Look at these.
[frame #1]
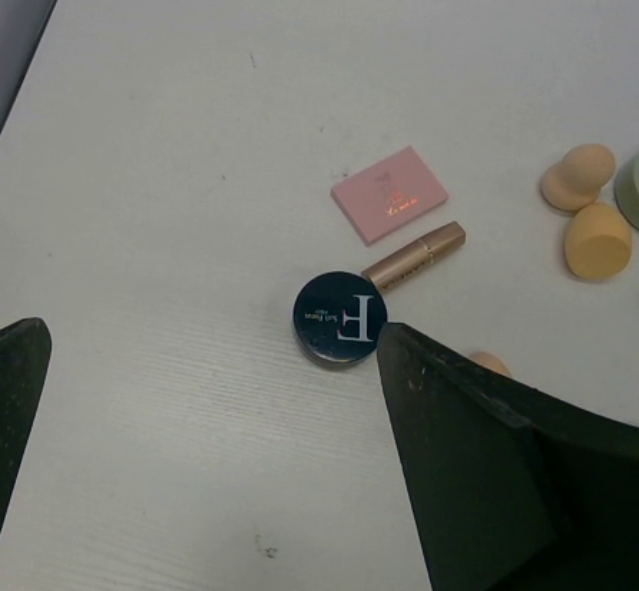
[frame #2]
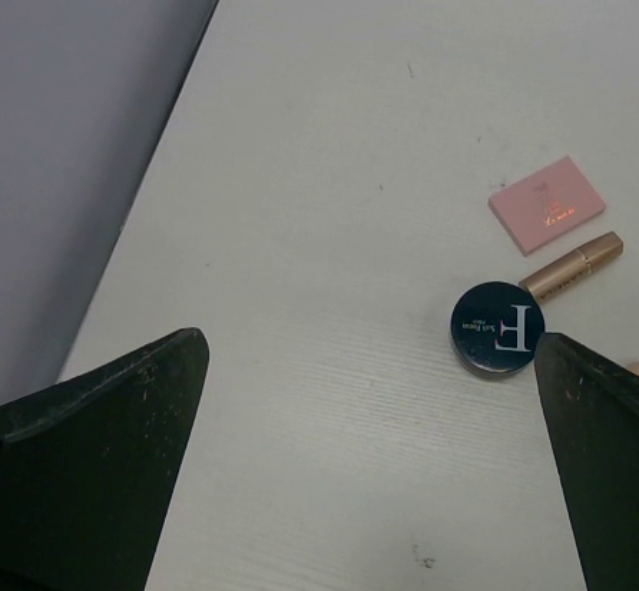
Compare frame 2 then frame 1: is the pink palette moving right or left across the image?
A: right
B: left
B
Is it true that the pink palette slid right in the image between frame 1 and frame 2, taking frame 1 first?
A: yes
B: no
A
